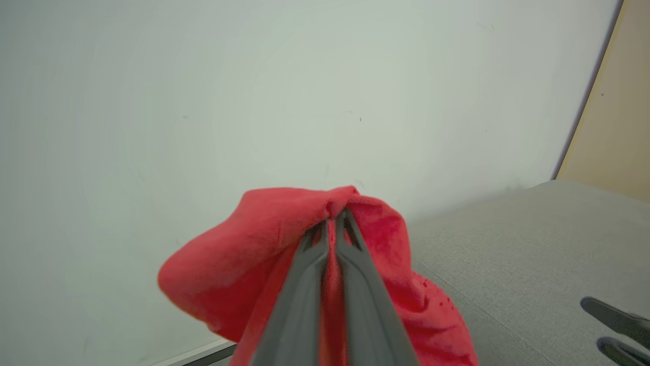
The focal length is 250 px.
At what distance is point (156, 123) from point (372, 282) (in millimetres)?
452

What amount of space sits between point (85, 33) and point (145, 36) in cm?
7.3

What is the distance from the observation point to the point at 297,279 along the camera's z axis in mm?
71

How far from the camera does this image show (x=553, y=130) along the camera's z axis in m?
1.15

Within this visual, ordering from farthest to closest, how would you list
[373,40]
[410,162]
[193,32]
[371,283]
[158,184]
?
1. [410,162]
2. [373,40]
3. [158,184]
4. [193,32]
5. [371,283]

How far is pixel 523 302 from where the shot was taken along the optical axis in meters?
0.42

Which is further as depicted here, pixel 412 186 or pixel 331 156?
pixel 412 186

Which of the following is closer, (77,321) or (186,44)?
(186,44)

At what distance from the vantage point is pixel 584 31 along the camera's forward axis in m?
0.93

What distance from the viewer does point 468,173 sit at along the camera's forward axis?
0.90 meters

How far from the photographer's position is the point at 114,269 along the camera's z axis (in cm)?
43.5

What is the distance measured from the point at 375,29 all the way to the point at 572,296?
0.64 metres

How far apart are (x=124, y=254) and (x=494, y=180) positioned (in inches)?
49.00

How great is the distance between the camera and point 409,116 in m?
0.66

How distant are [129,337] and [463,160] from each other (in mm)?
1052

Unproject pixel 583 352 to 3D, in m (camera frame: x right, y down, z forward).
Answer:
(0.388, 0.237, 0.343)

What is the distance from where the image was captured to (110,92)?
1.141 feet

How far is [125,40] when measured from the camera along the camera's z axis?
13.16 inches

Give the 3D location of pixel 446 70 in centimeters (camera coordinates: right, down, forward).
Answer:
(32.7, -33.5, 65.5)

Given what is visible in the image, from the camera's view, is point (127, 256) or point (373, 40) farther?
point (373, 40)

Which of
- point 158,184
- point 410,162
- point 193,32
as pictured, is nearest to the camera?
point 193,32

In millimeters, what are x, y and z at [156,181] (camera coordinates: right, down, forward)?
(-292, -24, 420)

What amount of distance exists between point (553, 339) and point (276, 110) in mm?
612
